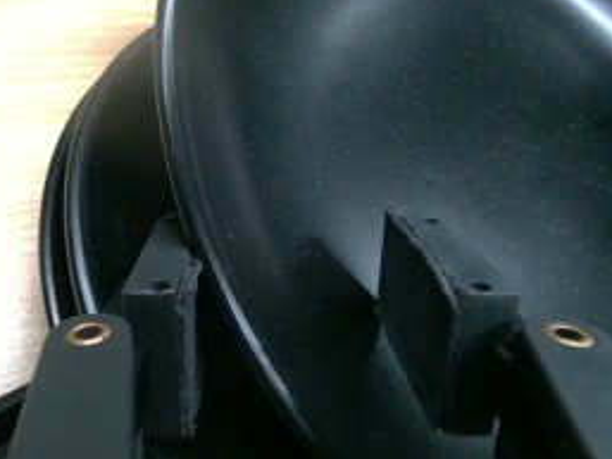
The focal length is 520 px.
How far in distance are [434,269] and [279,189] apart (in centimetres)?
4.2

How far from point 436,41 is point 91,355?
0.158 meters

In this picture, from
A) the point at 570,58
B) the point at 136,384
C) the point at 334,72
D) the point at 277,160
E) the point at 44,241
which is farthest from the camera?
the point at 570,58

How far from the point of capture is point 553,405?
6.0 centimetres

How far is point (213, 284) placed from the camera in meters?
0.081

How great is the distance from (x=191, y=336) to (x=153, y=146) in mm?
50

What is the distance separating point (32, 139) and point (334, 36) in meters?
0.095

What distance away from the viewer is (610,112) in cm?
20.1

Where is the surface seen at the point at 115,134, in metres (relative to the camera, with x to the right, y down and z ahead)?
(-0.038, -0.019, 0.100)

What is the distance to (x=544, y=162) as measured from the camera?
0.181 m

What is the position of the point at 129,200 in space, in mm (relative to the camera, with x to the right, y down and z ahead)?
(-34, -5, 96)

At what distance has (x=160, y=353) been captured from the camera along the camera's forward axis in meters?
0.070

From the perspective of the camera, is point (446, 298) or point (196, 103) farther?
point (196, 103)

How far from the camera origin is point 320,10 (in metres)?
0.151

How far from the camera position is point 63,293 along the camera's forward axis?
8.8 cm

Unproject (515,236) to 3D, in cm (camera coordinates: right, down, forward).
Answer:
(6.2, 0.2, 16.2)

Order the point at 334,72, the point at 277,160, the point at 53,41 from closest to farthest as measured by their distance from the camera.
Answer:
1. the point at 277,160
2. the point at 334,72
3. the point at 53,41

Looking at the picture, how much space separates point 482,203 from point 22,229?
0.131 metres

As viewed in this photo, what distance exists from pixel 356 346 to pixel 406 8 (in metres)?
0.124

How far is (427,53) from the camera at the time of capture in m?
0.174

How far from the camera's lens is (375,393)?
0.315 feet

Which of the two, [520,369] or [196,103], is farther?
[196,103]

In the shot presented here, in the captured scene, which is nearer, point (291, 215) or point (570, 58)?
point (291, 215)
